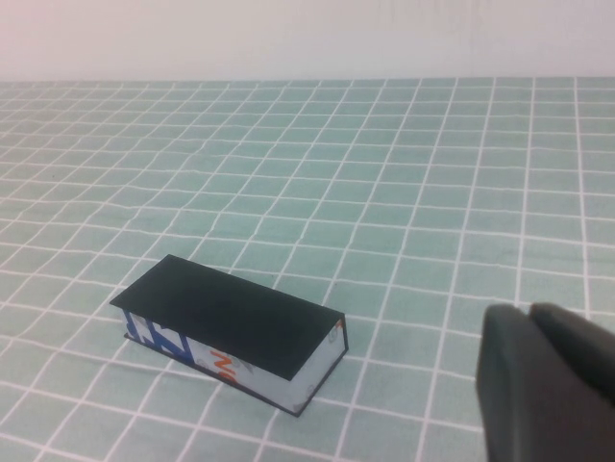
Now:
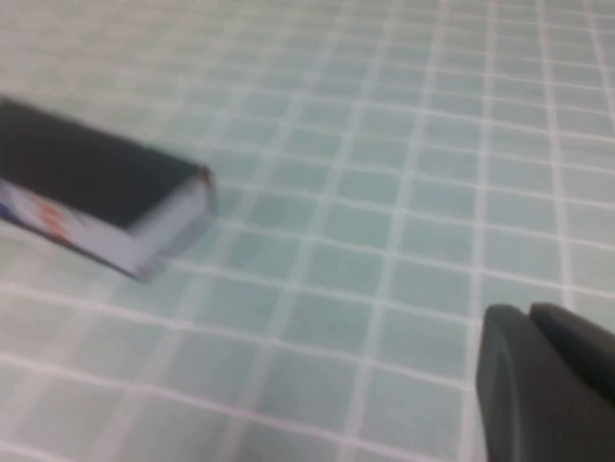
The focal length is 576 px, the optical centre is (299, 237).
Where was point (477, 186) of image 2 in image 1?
[579, 307]
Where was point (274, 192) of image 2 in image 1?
[395, 324]
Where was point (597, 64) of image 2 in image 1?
out of view
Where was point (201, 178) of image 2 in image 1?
[340, 325]
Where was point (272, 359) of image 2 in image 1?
out of view
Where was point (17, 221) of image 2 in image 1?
[194, 366]
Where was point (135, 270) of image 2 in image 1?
[294, 409]
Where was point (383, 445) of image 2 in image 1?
out of view
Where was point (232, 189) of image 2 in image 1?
[358, 323]
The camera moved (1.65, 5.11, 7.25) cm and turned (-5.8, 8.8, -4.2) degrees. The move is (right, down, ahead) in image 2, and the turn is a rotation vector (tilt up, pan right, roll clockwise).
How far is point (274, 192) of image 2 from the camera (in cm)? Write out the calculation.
Match in image 1: (395, 324)
Lens distortion: small
With the camera's turn undone = (395, 324) rotated by (5.8, -8.8, 4.2) degrees = (301, 268)
Disparity in y = 268 - 192 = 76 px
Pixels from centre = 268 - 237 = 31 px
Depth = (focal length * move down - pixels from centre * move ahead) / disparity = (576 * 5.11 - 31 * 7.25) / 76 = (2943.36 - 224.75) / 76 = 2718.61 / 76 = 35.8 cm
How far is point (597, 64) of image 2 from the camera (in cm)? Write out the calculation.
Match in image 1: out of view, so can't triangulate
Depth by eye: about 50.2 cm
